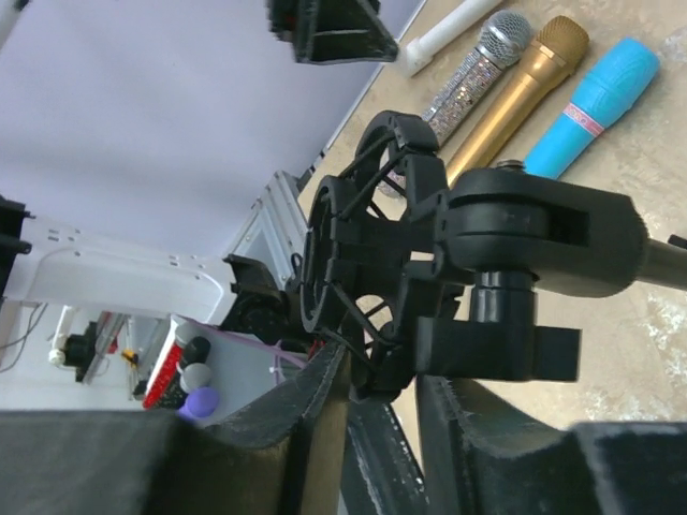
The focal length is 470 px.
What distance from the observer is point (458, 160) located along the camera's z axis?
0.463 m

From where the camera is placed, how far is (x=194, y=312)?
508 millimetres

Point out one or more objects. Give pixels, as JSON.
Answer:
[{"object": "black shock mount", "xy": [373, 246]}]

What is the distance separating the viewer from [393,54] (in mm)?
375

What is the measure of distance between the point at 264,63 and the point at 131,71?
6.94 inches

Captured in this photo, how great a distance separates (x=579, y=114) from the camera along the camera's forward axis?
14.16 inches

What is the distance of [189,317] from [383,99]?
381 millimetres

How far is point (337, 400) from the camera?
0.111 m

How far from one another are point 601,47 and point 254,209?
1.997 ft

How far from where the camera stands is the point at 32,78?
62.9cm

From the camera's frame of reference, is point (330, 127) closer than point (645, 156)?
No

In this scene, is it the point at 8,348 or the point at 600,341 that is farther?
the point at 8,348

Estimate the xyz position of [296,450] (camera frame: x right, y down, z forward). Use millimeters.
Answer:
(-6, 26, 64)

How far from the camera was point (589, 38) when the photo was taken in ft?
1.341

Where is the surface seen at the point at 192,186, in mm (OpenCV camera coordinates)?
(-247, -118, 798)

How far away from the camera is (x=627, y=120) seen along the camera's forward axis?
14.37 inches

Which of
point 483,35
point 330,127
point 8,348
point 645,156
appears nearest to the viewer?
point 645,156

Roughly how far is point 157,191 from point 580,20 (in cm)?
64.9
